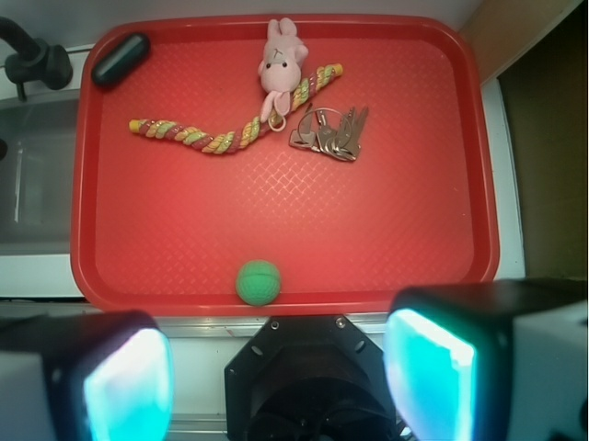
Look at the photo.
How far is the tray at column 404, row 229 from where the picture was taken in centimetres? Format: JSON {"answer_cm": 29.2}
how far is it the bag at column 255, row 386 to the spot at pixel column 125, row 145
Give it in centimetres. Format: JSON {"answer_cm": null}
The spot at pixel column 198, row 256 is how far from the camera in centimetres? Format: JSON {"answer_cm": 29.0}
